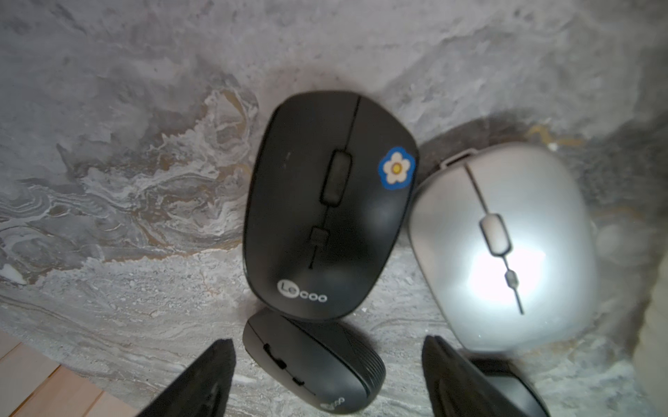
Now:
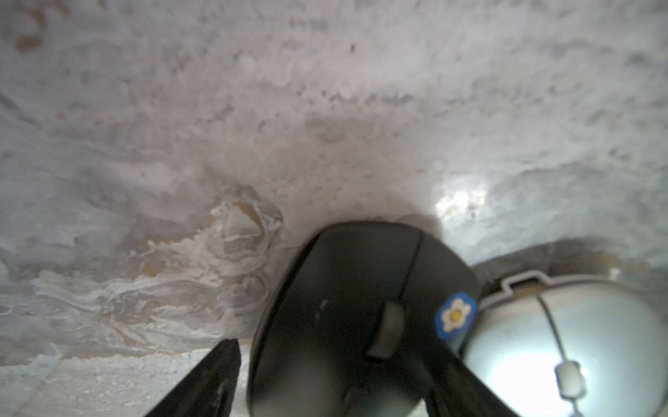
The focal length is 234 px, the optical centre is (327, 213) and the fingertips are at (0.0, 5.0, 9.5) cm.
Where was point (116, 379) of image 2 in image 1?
[145, 284]
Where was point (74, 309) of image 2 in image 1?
[112, 208]
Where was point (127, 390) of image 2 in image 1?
[153, 297]
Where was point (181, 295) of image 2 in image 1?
[189, 189]
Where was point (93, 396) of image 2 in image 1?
[128, 304]
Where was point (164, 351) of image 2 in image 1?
[179, 251]
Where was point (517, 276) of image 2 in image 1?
[456, 155]
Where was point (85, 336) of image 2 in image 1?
[120, 237]
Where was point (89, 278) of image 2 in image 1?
[122, 174]
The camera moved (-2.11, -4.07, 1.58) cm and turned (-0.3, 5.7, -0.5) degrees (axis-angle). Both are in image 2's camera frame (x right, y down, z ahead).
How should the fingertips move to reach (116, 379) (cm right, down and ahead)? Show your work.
Same point in image 1: (145, 284)
Lens distortion: small
Corrected for the turn = (145, 284) rotated by (0.3, -5.7, 0.5) degrees = (104, 287)
Parallax in y = 287 - 379 = -92 px
Pixels from centre = 287 - 213 = 74 px
Depth = (focal length * move down - pixels from centre * move ahead) / parallax = (234 * (-4.07) - 74 * 1.58) / (-92) = (-952.38 - 116.92) / (-92) = -1069.3 / (-92) = 11.6 cm
Right of the camera: about -10.5 cm
Down from the camera: about 7.7 cm
From the fingertips = (right, down, depth) - fingertips = (-10.5, 7.7, 11.6) - (0.0, 5.0, 9.5) = (-10.5, 2.7, 2.1) cm
Would closing now pinch that exact spot? no
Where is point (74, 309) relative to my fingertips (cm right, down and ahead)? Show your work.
Same point in image 1: (112, 208)
Lens distortion: small
Corrected for the turn = (112, 208) rotated by (0.3, -5.7, 0.5) degrees = (65, 204)
Parallax in y = 204 - 309 = -105 px
Pixels from centre = 204 - 213 = -9 px
Depth = (focal length * move down - pixels from centre * move ahead) / parallax = (234 * (-4.07) - (-9) * 1.58) / (-105) = (-952.38 - (-14.22)) / (-105) = -938.16 / (-105) = 8.9 cm
Right of the camera: about -9.7 cm
Down from the camera: about 3.5 cm
From the fingertips = (right, down, depth) - fingertips = (-9.7, 3.5, 8.9) - (0.0, 5.0, 9.5) = (-9.7, -1.5, -0.6) cm
Would closing now pinch that exact spot? no
